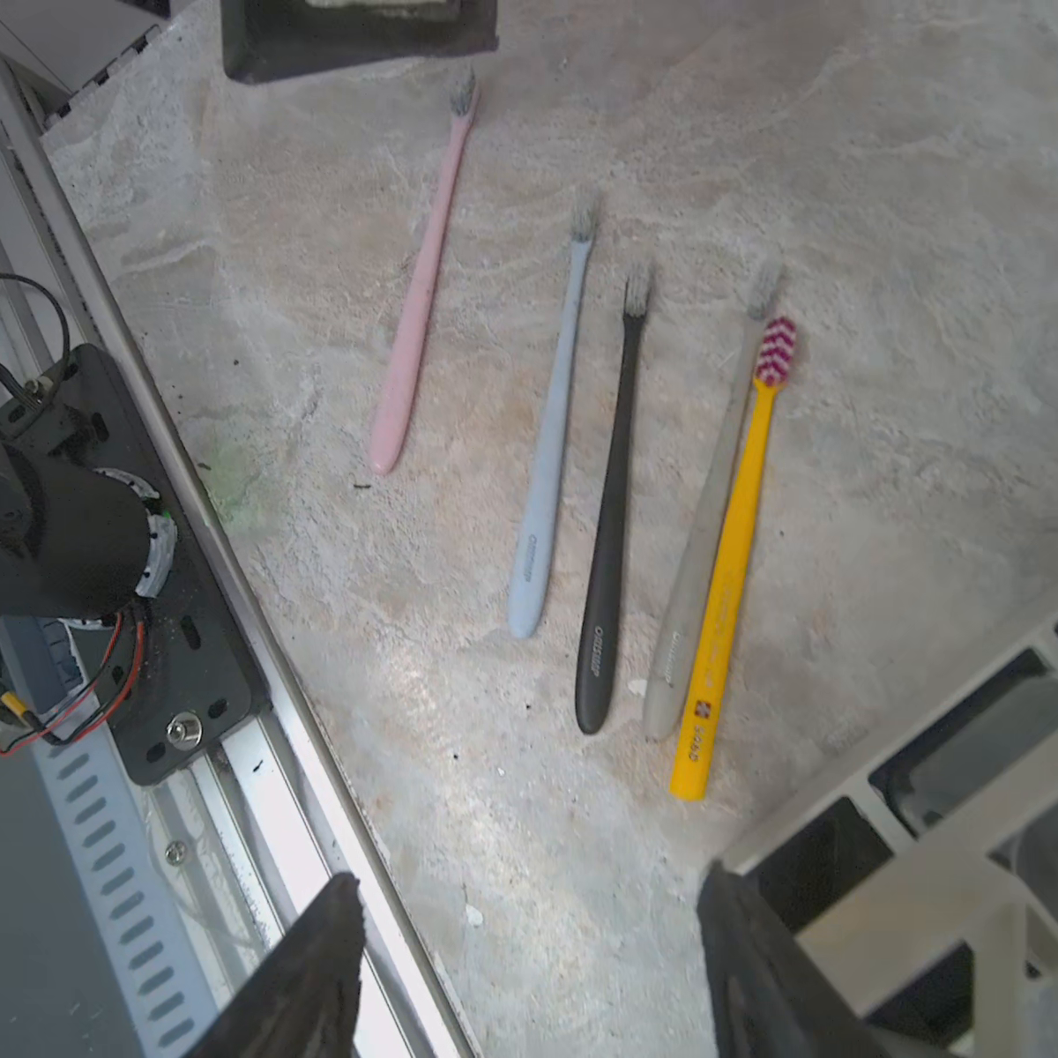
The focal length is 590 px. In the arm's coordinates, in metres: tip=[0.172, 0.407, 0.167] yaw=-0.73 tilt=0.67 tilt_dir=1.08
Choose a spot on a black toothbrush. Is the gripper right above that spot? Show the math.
Black toothbrush: pixel (597, 651)
Where the gripper would land: (604, 765)
Gap right in the picture ~ -0.002 m
Gap up in the picture ~ 0.043 m
Picture right, in the arm's axes = (cos(yaw), sin(yaw)) = (cos(-0.73), sin(-0.73)) = (0.745, -0.667)
Picture up, in the arm's axes = (-sin(yaw), cos(yaw)) = (0.667, 0.745)
Move = gap right * picture right + gap up * picture up = -0.002 * (0.745, -0.667) + 0.043 * (0.667, 0.745) = (0.027, 0.033) m
New position = tip + move = (0.172, 0.407) + (0.027, 0.033) = (0.199, 0.440) m
Distance to move = sqrt(0.027**2 + 0.033**2) = 0.043 m
Lined up (within 0.02 m)? 0.043 >= 0.02, so no
